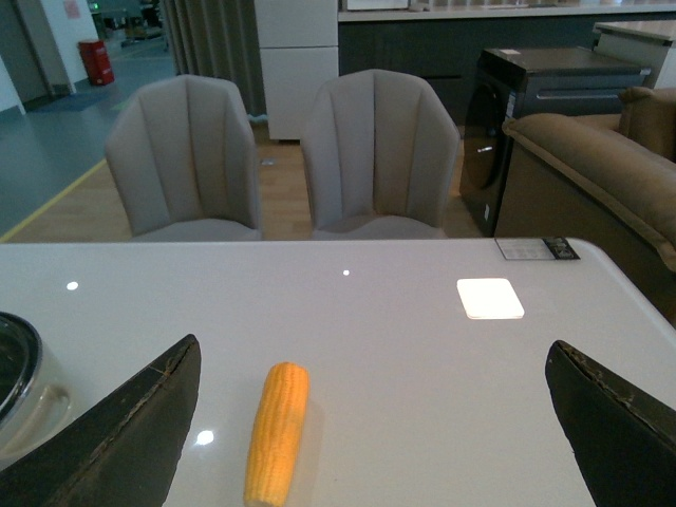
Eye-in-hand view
Which is closer to the camera if you compare the corn located at (276, 431) and the spot at (193, 92)? corn located at (276, 431)
Given 0.38 m, is the spot at (585, 289) nearer the camera than that? no
I'd like the distance from the camera to the spot at (238, 312). Report lengths in metres. Digits only. 0.663
need distance the corn located at (276, 431) to the spot at (585, 289)
Report lengths in metres. Digits only. 0.573
Determine the distance from the spot at (307, 404) to the spot at (372, 425). Report lengths in metres. Digits only. 0.080
what is distance of the spot at (307, 404) to the camera
Report lengths in metres. Digits only. 0.499
Is the spot at (566, 160) farther from the camera than the spot at (638, 472), or is it the other way around? spot at (566, 160)
